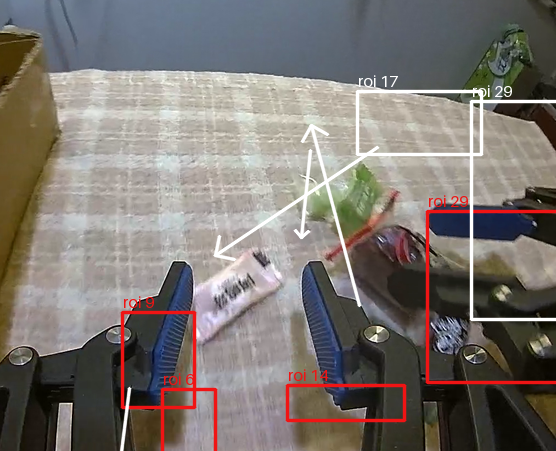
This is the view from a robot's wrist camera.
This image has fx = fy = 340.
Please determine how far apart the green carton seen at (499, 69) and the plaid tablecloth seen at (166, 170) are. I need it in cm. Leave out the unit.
91.0
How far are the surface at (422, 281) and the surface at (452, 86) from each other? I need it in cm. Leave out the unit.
93.0
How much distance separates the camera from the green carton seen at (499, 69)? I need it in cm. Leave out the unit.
68.6
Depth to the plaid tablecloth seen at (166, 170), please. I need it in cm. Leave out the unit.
17.3
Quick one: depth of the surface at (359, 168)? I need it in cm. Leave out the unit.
19.9
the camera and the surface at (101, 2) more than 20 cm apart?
yep
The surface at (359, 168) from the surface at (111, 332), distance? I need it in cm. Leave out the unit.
16.5
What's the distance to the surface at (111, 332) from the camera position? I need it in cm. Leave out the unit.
7.8
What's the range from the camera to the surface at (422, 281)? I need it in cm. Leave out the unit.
12.5
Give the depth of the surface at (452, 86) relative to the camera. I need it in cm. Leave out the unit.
82.5
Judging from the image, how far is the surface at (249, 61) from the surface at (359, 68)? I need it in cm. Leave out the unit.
26.9
